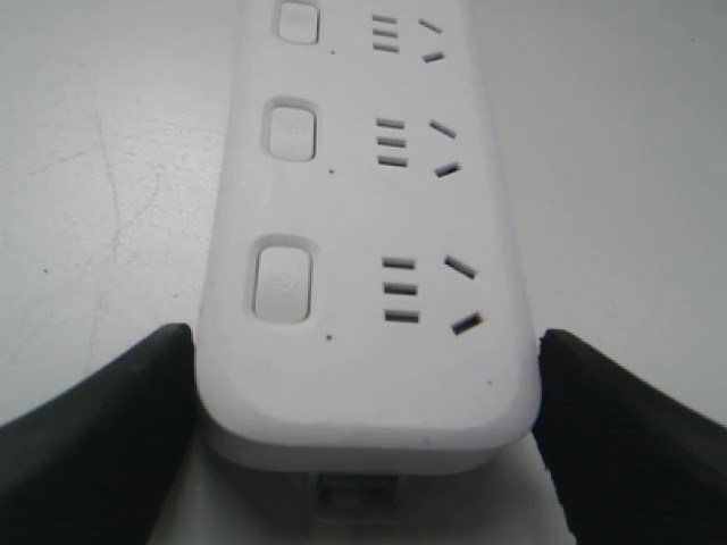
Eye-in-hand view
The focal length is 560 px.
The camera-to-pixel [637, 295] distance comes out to 162 mm.
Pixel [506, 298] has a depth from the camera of 108 mm.
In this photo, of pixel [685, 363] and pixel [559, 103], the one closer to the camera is pixel [685, 363].
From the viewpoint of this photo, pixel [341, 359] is 95 mm away.
